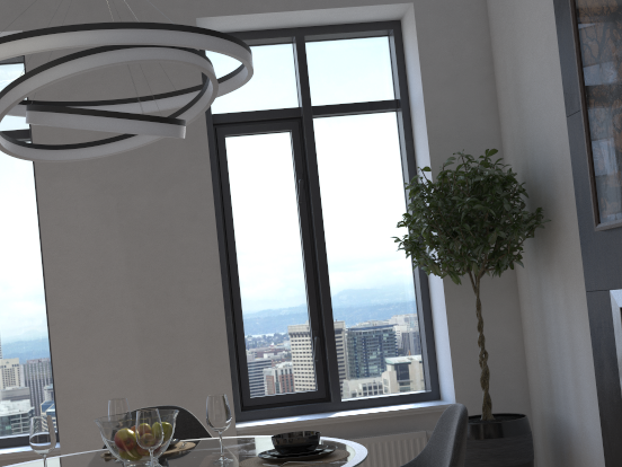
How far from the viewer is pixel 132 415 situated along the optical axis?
3355mm

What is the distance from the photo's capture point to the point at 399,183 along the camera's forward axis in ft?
21.1

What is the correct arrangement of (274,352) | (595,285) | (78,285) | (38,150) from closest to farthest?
1. (38,150)
2. (595,285)
3. (78,285)
4. (274,352)

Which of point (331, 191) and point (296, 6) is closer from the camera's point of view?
point (296, 6)

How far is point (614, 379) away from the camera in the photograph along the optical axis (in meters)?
4.00

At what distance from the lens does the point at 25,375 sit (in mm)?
6021

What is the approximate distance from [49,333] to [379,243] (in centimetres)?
212

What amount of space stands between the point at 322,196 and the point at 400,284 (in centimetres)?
75

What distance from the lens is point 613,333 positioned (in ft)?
13.0

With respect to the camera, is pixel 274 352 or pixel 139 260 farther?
pixel 274 352

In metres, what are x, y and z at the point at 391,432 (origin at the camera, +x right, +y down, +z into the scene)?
(0.48, 1.19, 5.97)

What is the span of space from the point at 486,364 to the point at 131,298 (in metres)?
2.03

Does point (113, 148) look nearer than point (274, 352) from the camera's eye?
Yes

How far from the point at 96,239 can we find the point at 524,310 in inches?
99.5

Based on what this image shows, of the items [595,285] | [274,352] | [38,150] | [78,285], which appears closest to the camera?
[38,150]

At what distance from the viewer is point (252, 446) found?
3.59m

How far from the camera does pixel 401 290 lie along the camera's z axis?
6366 mm

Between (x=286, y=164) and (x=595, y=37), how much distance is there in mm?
2771

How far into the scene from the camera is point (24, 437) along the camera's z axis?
587 cm

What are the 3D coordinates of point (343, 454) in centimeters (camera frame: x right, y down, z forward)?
(10, 71, 318)

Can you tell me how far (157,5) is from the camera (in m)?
5.85

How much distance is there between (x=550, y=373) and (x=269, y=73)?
2.52 metres

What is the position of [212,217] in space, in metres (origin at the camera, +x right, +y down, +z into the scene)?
(-0.57, -0.09, 5.79)
